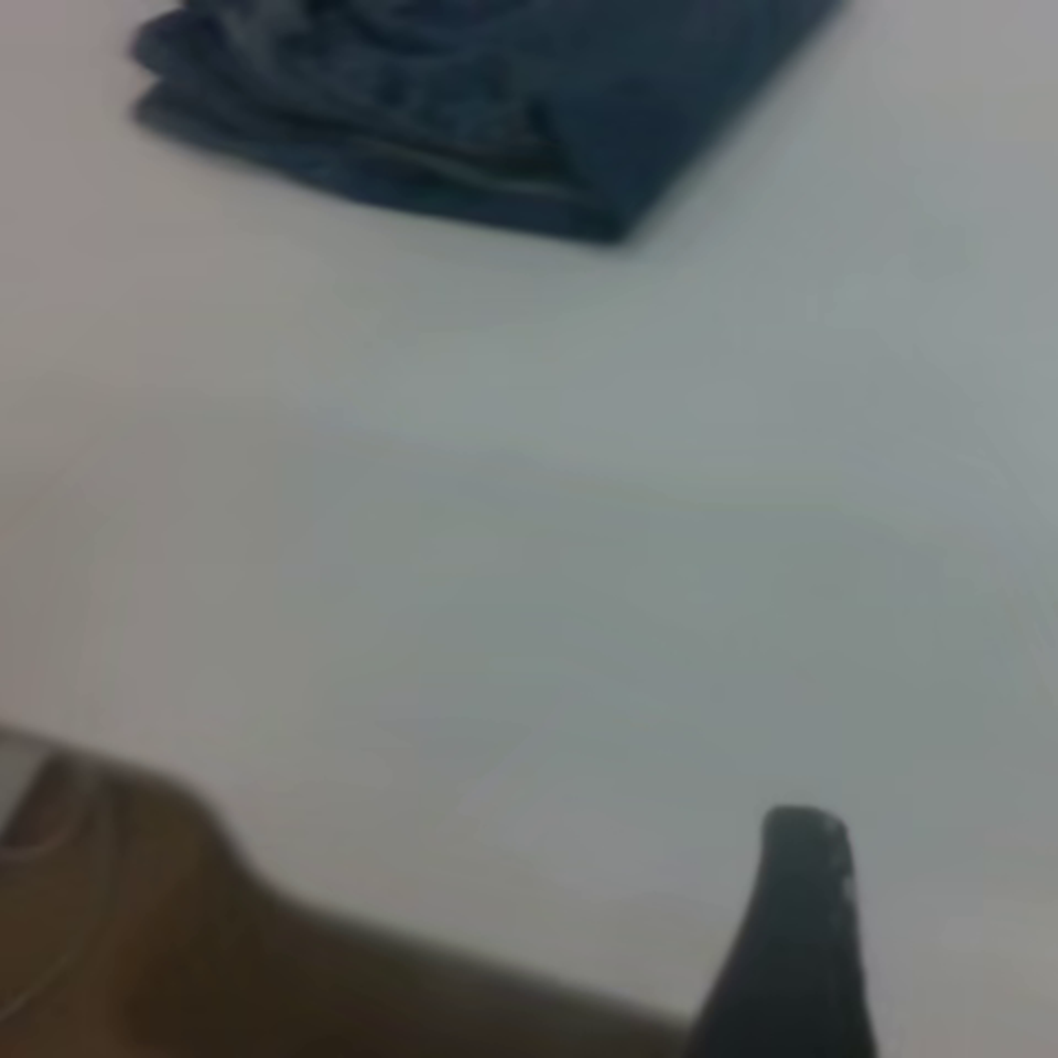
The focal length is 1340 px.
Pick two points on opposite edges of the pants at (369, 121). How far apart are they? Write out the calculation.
Real size ≈ 27.1 cm
Opposite edges: (139, 121), (730, 121)
Size in pixels = 730 - 139 = 591 px
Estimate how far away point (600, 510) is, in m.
0.49
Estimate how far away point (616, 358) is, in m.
0.53
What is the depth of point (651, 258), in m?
0.55
